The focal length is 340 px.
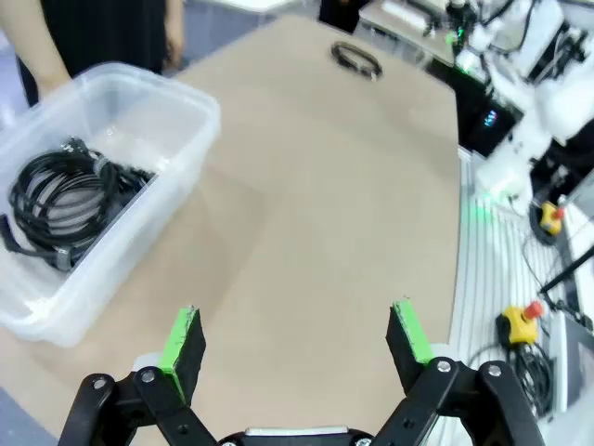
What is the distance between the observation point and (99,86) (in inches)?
14.77

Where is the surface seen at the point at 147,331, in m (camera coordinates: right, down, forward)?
(-0.155, 0.107, 0.315)

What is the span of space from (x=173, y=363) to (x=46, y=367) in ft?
0.926

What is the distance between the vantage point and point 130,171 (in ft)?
1.239

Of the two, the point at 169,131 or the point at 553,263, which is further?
the point at 553,263

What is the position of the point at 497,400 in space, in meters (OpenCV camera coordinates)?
(0.057, 0.049, 0.075)

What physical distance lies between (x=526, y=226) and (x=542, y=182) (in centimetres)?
198.3

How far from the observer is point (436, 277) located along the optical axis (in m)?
0.471

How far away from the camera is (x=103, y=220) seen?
0.311 meters

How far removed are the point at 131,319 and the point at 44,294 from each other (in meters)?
0.108

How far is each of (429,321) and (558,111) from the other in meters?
0.667

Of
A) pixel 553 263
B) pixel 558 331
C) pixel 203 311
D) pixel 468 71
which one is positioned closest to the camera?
pixel 203 311

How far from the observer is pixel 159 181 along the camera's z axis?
0.288 m

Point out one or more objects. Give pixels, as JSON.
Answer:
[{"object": "clear bin", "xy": [140, 93]}]

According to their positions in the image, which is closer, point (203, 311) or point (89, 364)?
point (89, 364)

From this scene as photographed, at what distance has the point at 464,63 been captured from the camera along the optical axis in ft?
5.874

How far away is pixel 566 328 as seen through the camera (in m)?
0.609

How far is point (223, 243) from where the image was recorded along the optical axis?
0.403m
